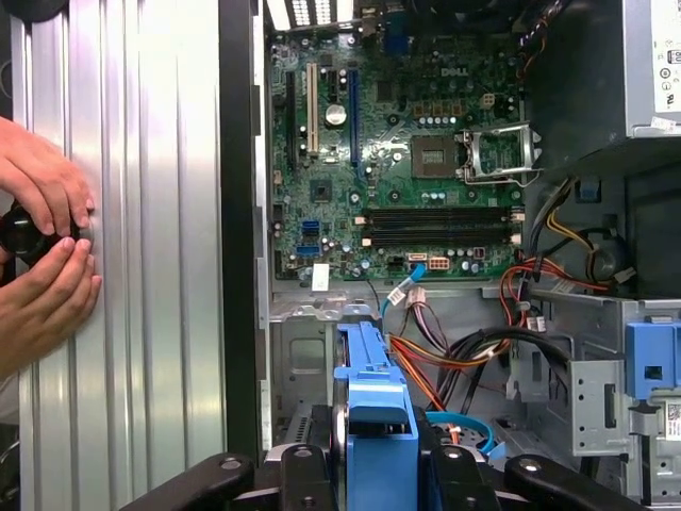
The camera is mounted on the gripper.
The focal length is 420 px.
**If I drew a straight line from the spot at 218,260 to the blue carrier at 372,410, how long would it be? Round it. Say it as you would aloud.**
Thirty-five centimetres.

**The spot at 218,260 closer than the spot at 364,413? Reply YES or NO.**
NO.

**Compare the depth of the spot at 53,219 and the blue carrier at 372,410; which is closer to the camera?**
The blue carrier at 372,410.

**How far are the spot at 364,413 and the spot at 5,309 from each other? Round it. Say it as you would aloud.**
Forty centimetres.

**Estimate how far from the lens the spot at 5,309 is. Round it. Say it as you would aloud.**
Thirty-seven centimetres.

**I need to know: is the spot at 438,246 over 28 centimetres from the camera? Reply YES or NO.**
YES.

